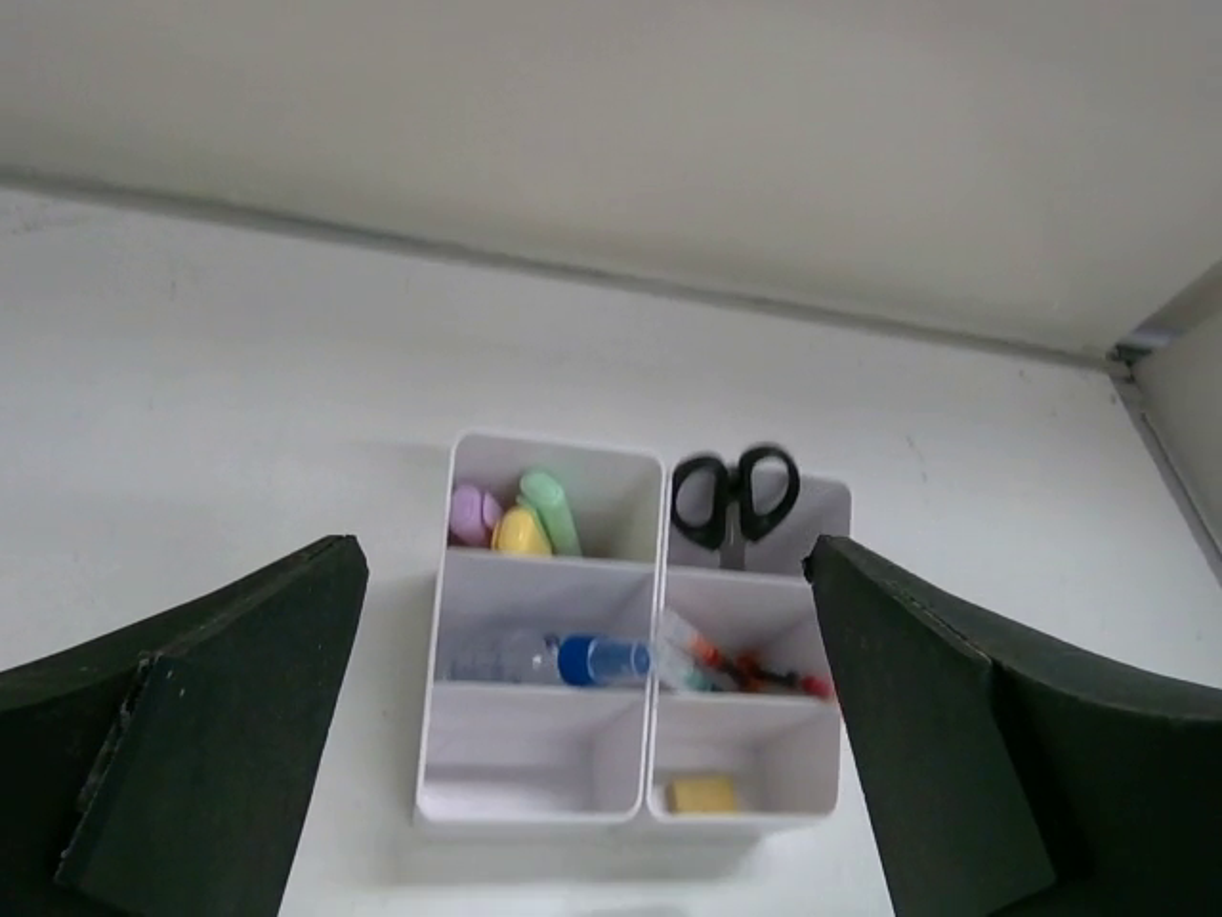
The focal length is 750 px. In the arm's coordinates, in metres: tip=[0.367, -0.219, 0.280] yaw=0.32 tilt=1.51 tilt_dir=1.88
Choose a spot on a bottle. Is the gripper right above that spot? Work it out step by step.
Bottle: at (524, 654)
Going straight down, the gripper lands at: (448, 812)
Gap right in the image ≈ 0.021 m
Gap up in the image ≈ 0.056 m
Image right, in the arm's axes = (cos(yaw), sin(yaw)) = (cos(0.32), sin(0.32)) = (0.949, 0.315)
Image up, in the arm's axes = (-sin(yaw), cos(yaw)) = (-0.315, 0.949)
Move = gap right × image right + gap up × image up = 0.021 × (0.949, 0.315) + 0.056 × (-0.315, 0.949) = (0.002, 0.060) m
Target = tip + move = (0.367, -0.219) + (0.002, 0.060) = (0.369, -0.159) m
Distance to move = √(0.002² + 0.060²) = 0.060 m
Lined up (within 0.02 m)? 0.060 ≥ 0.02, so no
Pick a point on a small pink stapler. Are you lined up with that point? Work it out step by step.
Small pink stapler: at (478, 514)
Going straight down, the gripper lands at: (448, 812)
Gap right in the image ≈ -0.010 m, after correcting for the viewing angle (in raw pixels, the point is right of the landing spot)
Gap up in the image ≈ 0.102 m
Image right, in the arm's axes = (cos(yaw), sin(yaw)) = (cos(0.32), sin(0.32)) = (0.949, 0.315)
Image up, in the arm's axes = (-sin(yaw), cos(yaw)) = (-0.315, 0.949)
Move = gap right × image right + gap up × image up = -0.010 × (0.949, 0.315) + 0.102 × (-0.315, 0.949) = (-0.042, 0.094) m
Target = tip + move = (0.367, -0.219) + (-0.042, 0.094) = (0.325, -0.125) m
Distance to move = √((-0.042)² + 0.094²) = 0.103 m
Lined up (within 0.02 m)? 0.103 ≥ 0.02, so no
